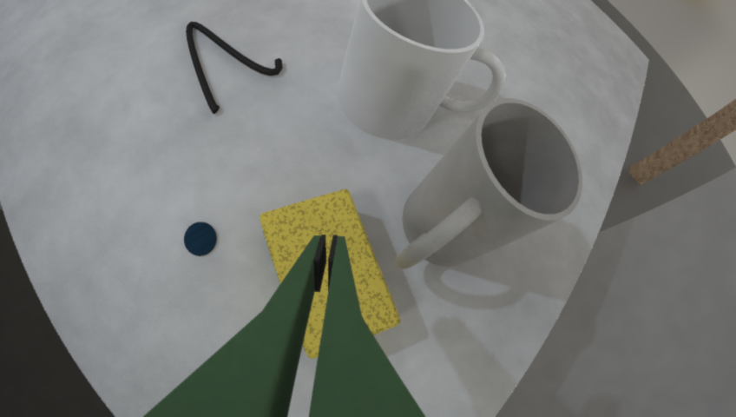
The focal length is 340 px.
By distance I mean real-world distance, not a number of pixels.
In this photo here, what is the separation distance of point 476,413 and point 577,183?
179 millimetres

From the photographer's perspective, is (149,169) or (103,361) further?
(149,169)

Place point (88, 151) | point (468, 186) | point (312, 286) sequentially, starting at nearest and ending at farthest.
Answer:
point (312, 286)
point (468, 186)
point (88, 151)

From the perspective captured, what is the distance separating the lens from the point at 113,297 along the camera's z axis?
0.624 ft

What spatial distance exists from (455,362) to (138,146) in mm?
296

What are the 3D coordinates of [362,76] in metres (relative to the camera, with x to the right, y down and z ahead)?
(-0.004, -0.091, 0.227)

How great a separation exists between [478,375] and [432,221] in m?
0.127

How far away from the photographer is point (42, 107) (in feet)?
0.712

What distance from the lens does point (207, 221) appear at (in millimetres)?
225

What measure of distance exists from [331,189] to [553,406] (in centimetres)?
65.2

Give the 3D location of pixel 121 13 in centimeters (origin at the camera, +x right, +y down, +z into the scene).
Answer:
(-27.5, -21.7, 27.0)

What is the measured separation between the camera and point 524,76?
0.354m

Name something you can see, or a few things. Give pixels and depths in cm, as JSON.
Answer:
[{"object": "sponge", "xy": [330, 220], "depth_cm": 20.9}, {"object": "coin", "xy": [200, 239], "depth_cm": 21.8}, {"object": "mug", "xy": [467, 175], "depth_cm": 16.3}]

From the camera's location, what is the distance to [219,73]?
0.268 m

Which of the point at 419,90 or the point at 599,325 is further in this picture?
the point at 599,325

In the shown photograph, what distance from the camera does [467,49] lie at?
0.628 feet

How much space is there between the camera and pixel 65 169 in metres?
0.208

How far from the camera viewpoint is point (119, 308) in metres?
0.189
